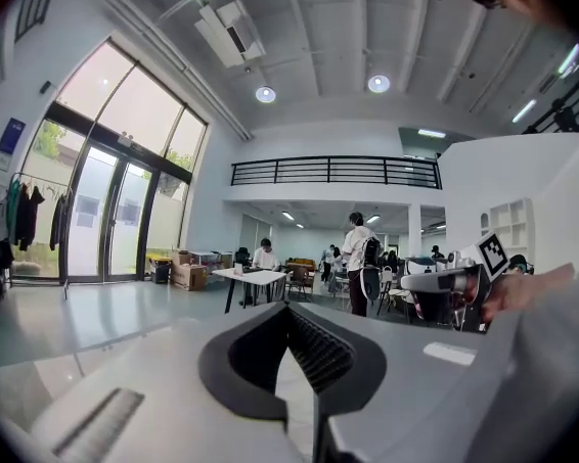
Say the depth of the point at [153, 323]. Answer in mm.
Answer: It's roughly 1280 mm from the lens.
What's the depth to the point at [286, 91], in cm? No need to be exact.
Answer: The point at [286, 91] sits about 376 cm away.
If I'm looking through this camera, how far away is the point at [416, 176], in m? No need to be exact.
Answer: The point at [416, 176] sits about 3.24 m away.
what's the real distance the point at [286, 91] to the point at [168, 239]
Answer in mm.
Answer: About 5329 mm, straight-line.
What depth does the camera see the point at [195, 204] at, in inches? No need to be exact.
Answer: I'd estimate 134 in.
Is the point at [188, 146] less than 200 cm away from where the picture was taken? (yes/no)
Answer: no
